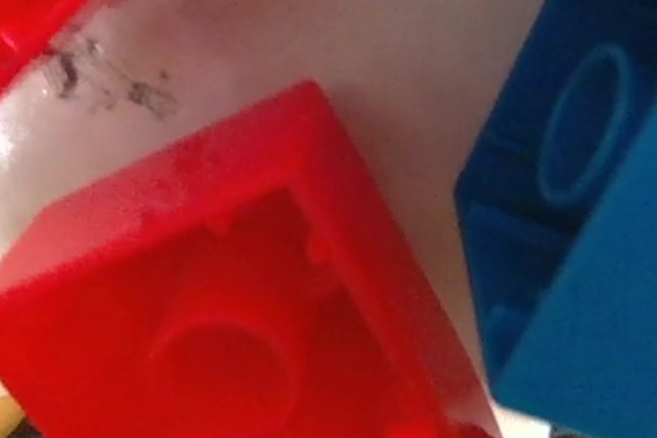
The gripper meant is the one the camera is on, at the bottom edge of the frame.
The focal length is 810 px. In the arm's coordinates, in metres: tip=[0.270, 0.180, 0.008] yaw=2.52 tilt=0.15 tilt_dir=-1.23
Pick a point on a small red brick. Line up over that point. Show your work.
Small red brick: at (264, 388)
Going straight down, the gripper lands at: (309, 433)
Offset right in the image ~ -0.002 m
Offset up in the image ~ 0.025 m
Image right, in the arm's axes = (cos(yaw), sin(yaw)) = (cos(2.52), sin(2.52)) = (-0.813, 0.582)
Image up, in the arm's axes = (-sin(yaw), cos(yaw)) = (-0.582, -0.813)
Move = offset right * image right + offset up * image up = -0.002 * (-0.813, 0.582) + 0.025 * (-0.582, -0.813) = (-0.013, -0.021) m
New position = tip + move = (0.270, 0.180) + (-0.013, -0.021) = (0.257, 0.159) m
Length of the move = sqrt((-0.013)**2 + (-0.021)**2) = 0.025 m
Lined up before moving (within 0.02 m)? 0.025 >= 0.02, so no
